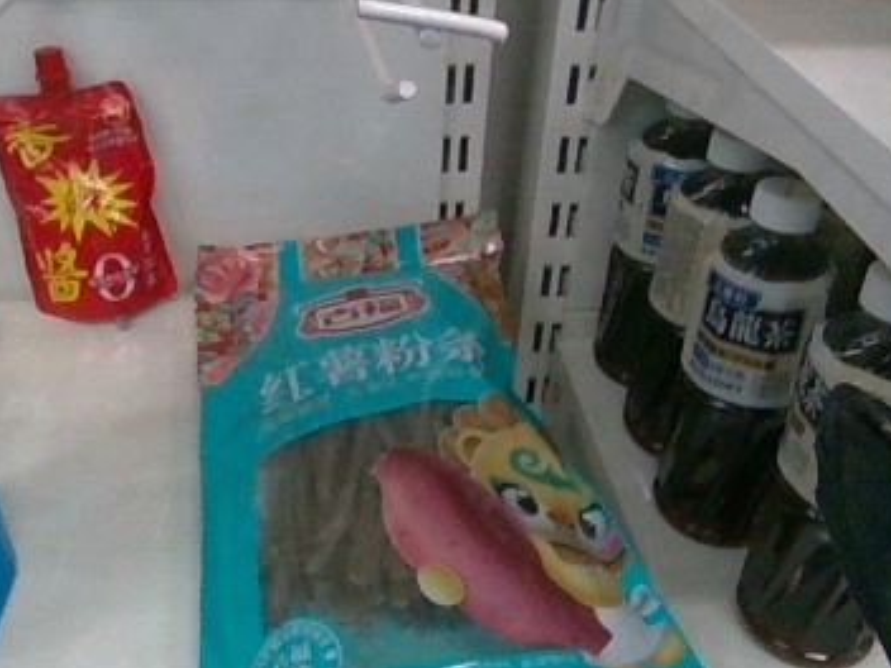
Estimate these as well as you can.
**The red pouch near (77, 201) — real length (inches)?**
Roughly 7.0 in.

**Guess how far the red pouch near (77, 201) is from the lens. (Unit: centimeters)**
Roughly 64.2 cm.

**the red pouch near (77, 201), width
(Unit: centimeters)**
Roughly 9.3 cm.

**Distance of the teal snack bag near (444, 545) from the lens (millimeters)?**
Roughly 437 mm.

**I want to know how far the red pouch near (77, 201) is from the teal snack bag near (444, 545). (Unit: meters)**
Roughly 0.325 m.

